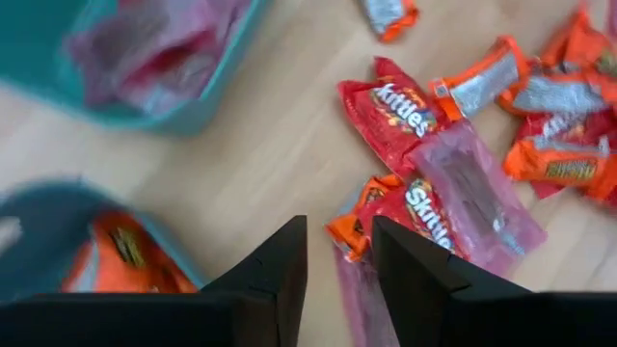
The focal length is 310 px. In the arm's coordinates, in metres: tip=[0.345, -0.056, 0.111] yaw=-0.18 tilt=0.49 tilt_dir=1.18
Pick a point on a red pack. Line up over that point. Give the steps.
Red pack: pixel (395, 116)
Where the gripper would land: (307, 224)
Error right in the picture ≈ 0.063 m
Error up in the picture ≈ 0.079 m
Picture right, in the arm's axes = (cos(yaw), sin(yaw)) = (cos(-0.18), sin(-0.18)) = (0.984, -0.179)
Picture up, in the arm's axes = (-sin(yaw), cos(yaw)) = (0.179, 0.984)
Move = error right × picture right + error up × picture up = 0.063 × (0.984, -0.179) + 0.079 × (0.179, 0.984) = (0.076, 0.066) m
New position = tip + move = (0.345, -0.056) + (0.076, 0.066) = (0.421, 0.010) m
Distance to move = √(0.076² + 0.066²) = 0.101 m
Lined up before the move (within 0.02 m)? 0.101 ≥ 0.02, so no
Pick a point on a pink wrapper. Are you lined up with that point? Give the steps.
Pink wrapper: pixel (499, 234)
Where the gripper would land: (307, 224)
Error right in the picture ≈ 0.143 m
Error up in the picture ≈ -0.008 m
Picture right, in the arm's axes = (cos(yaw), sin(yaw)) = (cos(-0.18), sin(-0.18)) = (0.984, -0.179)
Picture up, in the arm's axes = (-sin(yaw), cos(yaw)) = (0.179, 0.984)
Move = error right × picture right + error up × picture up = 0.143 × (0.984, -0.179) + (-0.008) × (0.179, 0.984) = (0.139, -0.033) m
New position = tip + move = (0.345, -0.056) + (0.139, -0.033) = (0.484, -0.089) m
Distance to move = √(0.139² + (-0.033)²) = 0.143 m
Lined up (within 0.02 m)? 0.143 ≥ 0.02, so no
